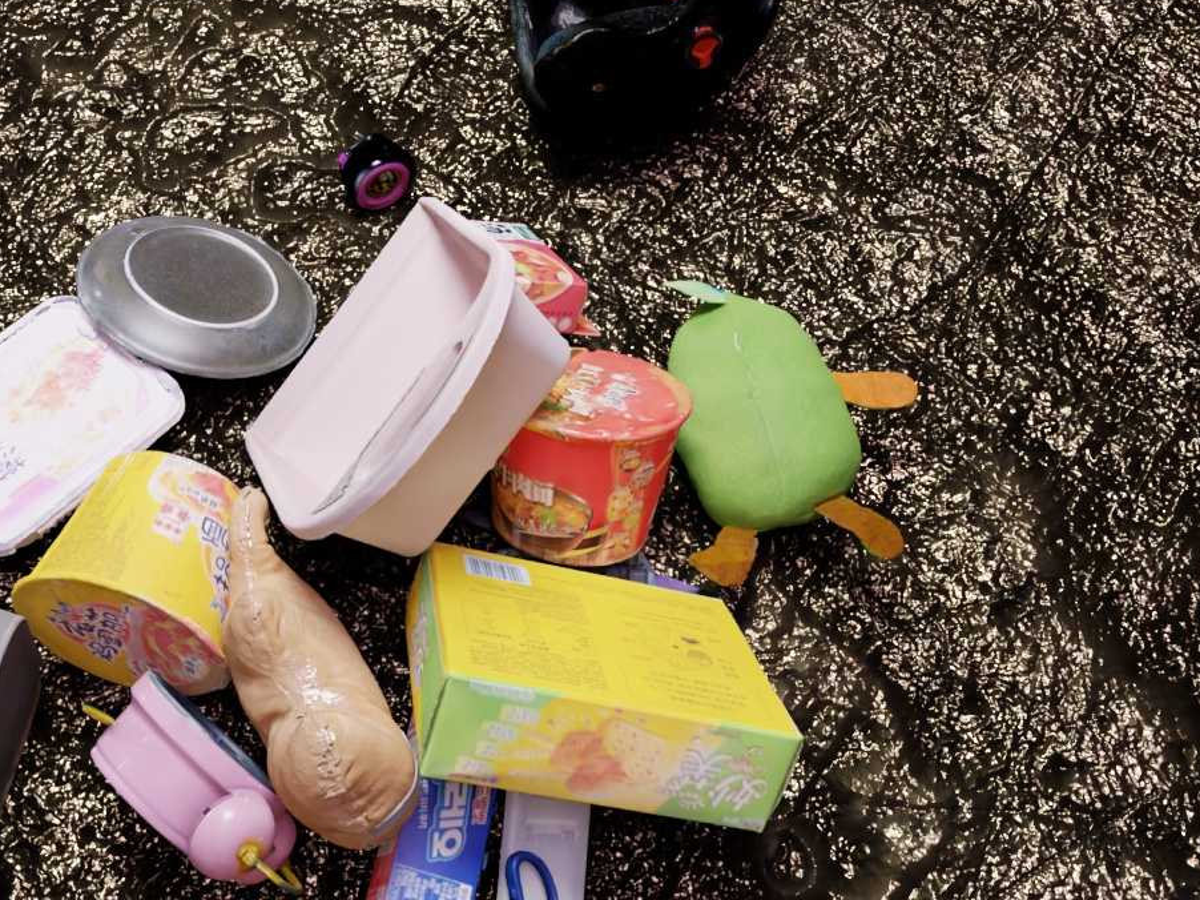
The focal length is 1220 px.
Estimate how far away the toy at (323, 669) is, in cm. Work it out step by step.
Endpoints: (231, 507), (403, 823)
Physical span ≈ 21.4 cm
Span in pixels = √((403 - 231)² + (823 - 507)²) = 360 px
Distance = focal length × physical span / span in pixels = 1220 × 21.4 / 360 = 72.5 cm
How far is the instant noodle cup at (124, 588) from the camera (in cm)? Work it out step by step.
Endpoints: (128, 452), (127, 686)
Physical span ≈ 14.9 cm
Span in pixels = √((128 - 127)² + (686 - 452)²) = 234 px
Distance = focal length × physical span / span in pixels = 1220 × 14.9 / 234 = 77.7 cm
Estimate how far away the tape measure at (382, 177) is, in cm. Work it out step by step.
Endpoints: (375, 133), (375, 211)
Physical span ≈ 6.3 cm
Span in pixels = 211 - 133 = 78 px
Distance = focal length × physical span / span in pixels = 1220 × 6.3 / 78 = 98.5 cm
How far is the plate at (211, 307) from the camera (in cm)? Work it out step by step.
Endpoints: (80, 256), (313, 334)
Physical span ≈ 18.2 cm
Span in pixels = √((313 - 80)² + (334 - 256)²) = 246 px
Distance = focal length × physical span / span in pixels = 1220 × 18.2 / 246 = 90.3 cm
